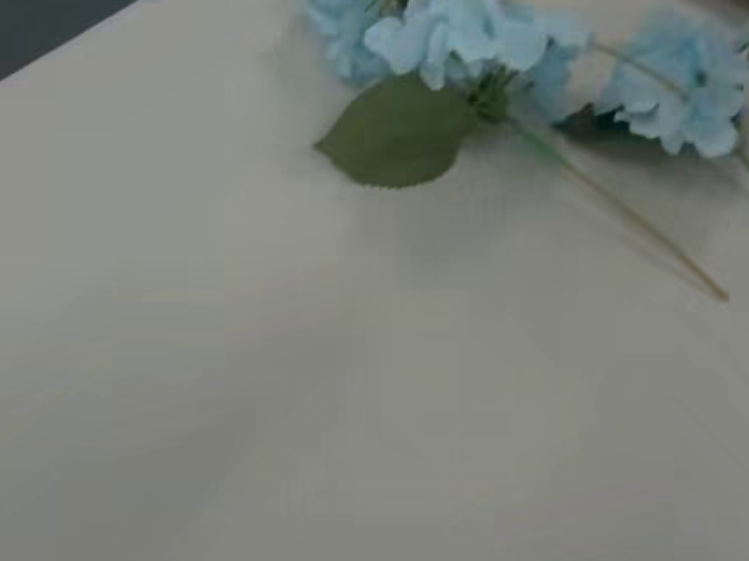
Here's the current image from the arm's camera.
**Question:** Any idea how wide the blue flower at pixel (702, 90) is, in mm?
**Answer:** 93 millimeters

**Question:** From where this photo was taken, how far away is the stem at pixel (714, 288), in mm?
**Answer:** 463 millimeters

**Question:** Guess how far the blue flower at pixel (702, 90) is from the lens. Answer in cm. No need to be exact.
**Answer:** 46 centimeters

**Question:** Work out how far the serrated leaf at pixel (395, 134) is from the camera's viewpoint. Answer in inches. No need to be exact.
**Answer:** 18 inches

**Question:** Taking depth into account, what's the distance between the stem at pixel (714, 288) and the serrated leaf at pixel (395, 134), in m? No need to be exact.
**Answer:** 0.24 meters

